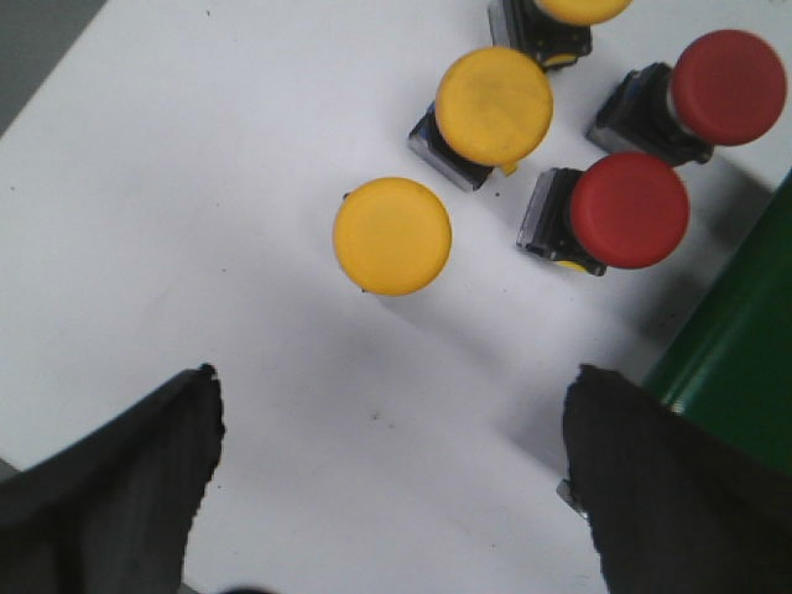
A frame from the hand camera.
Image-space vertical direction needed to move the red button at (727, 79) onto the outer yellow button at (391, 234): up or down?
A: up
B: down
B
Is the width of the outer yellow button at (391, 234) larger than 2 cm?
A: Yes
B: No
A
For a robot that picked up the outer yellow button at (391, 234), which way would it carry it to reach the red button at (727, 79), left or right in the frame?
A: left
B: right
B
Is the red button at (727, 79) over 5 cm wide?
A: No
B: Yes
A
